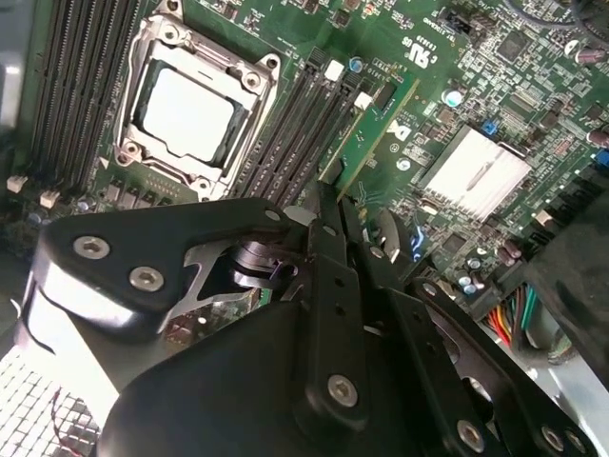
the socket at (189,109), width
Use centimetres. Around 7.6 centimetres, I'd say.
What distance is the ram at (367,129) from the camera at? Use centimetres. 16.7 centimetres, roughly.
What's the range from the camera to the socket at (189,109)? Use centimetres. Around 20.7 centimetres.
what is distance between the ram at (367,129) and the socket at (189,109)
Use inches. Looks like 4.0 inches.
